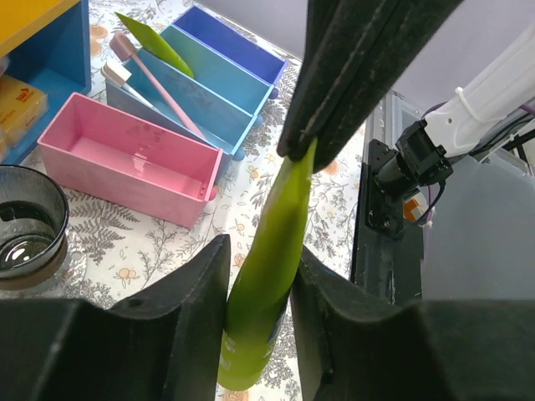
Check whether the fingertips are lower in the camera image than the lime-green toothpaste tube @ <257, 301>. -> No
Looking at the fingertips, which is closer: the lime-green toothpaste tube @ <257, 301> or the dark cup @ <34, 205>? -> The lime-green toothpaste tube
